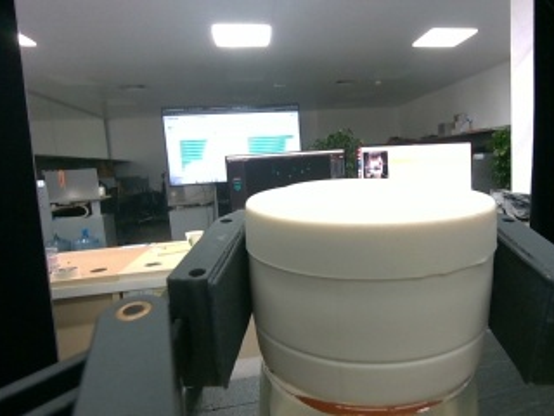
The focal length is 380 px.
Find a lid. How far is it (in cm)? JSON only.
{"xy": [371, 269], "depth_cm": 6.7}
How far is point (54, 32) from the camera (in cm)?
314.6
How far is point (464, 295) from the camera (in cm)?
7.4
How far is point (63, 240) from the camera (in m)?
3.578
